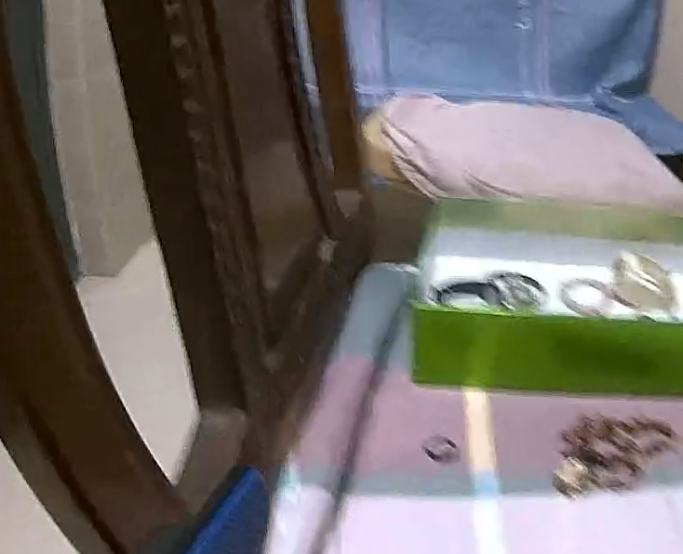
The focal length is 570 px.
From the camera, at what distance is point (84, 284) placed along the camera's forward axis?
138.3 centimetres

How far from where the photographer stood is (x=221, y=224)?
10.08 inches

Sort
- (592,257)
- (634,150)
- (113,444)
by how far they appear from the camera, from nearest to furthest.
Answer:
1. (113,444)
2. (592,257)
3. (634,150)

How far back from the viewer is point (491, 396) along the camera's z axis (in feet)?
1.334

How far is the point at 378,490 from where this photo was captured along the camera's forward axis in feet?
1.116

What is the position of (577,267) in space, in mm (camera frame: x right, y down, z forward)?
(238, -12, 545)

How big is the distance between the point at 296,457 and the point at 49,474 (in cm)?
18.9

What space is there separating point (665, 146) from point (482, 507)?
0.894m

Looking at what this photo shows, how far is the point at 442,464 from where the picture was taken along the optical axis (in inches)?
13.93

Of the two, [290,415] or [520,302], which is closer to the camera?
[290,415]

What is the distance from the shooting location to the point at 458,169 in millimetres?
609

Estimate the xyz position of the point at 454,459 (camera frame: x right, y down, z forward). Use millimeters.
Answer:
(71, 120, 356)

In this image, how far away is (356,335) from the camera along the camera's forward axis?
0.439 metres

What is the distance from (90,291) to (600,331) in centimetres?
129.1

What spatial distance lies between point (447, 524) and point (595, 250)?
1.150 feet

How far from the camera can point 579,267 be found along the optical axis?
54.4cm

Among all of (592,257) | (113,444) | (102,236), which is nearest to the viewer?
(113,444)

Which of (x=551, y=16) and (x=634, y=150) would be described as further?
(x=551, y=16)

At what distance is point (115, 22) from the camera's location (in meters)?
0.204

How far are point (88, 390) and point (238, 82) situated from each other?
177 millimetres

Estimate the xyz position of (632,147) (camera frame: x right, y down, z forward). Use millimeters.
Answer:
(391, -186, 699)

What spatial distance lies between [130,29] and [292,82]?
0.154 m

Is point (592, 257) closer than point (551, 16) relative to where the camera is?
Yes
